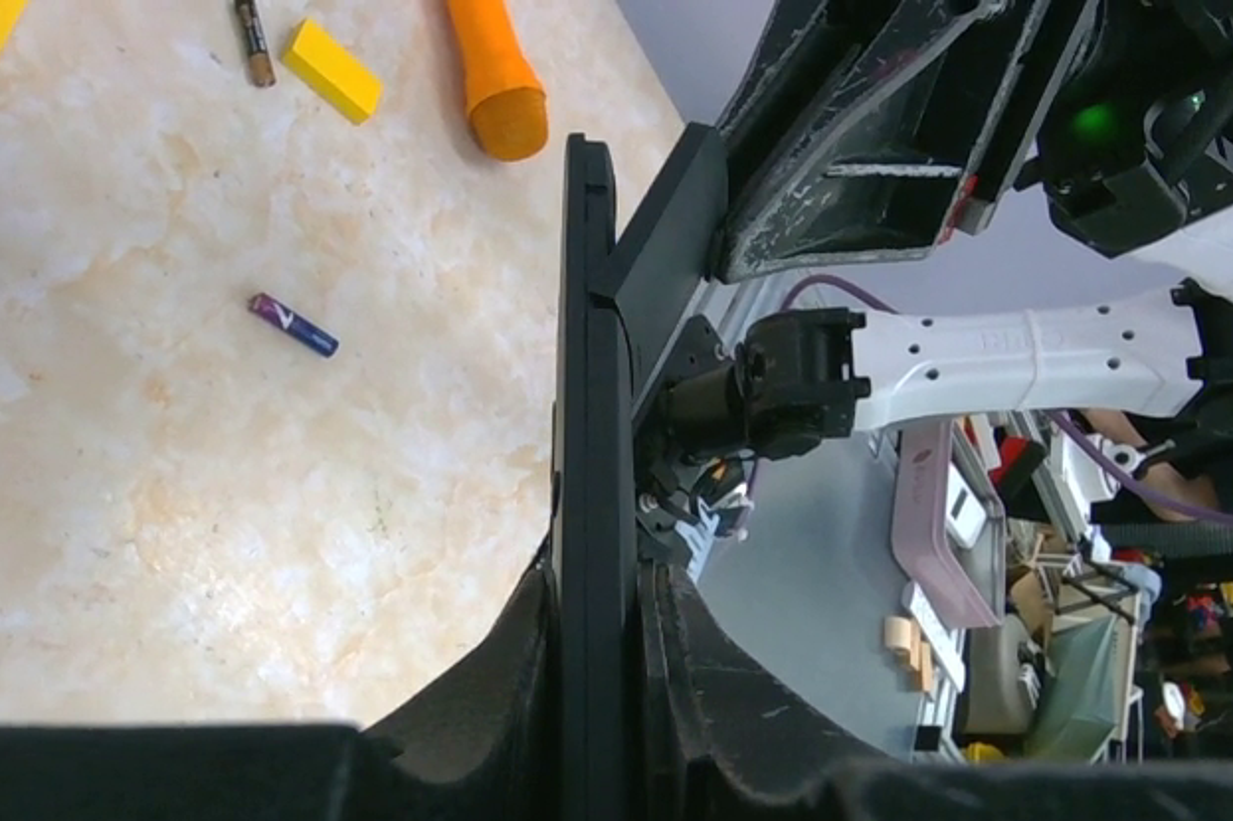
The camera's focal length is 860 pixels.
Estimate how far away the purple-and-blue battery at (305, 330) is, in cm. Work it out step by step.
Physical size ≈ 4.4 cm
Opposite edges: (252, 299), (335, 349)
Size in the image = sqrt((335 - 252)^2 + (349 - 299)^2) = 97 px
Distance = focal length * physical size / size in the image = 860 * 4.4 / 97 = 39.0 cm
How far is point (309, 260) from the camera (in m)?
0.428
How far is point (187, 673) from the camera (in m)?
0.350
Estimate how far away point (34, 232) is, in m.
0.333
